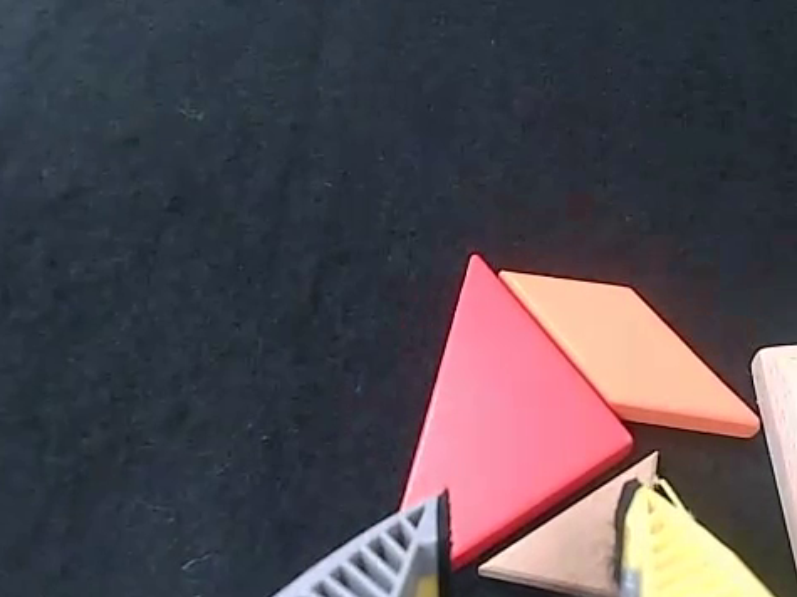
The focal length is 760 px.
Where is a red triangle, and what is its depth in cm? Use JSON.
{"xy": [517, 430], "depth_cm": 17.1}
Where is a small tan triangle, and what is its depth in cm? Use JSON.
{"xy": [566, 555], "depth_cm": 16.1}
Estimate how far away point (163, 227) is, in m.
0.21
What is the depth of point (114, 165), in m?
0.22
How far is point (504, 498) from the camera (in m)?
0.16
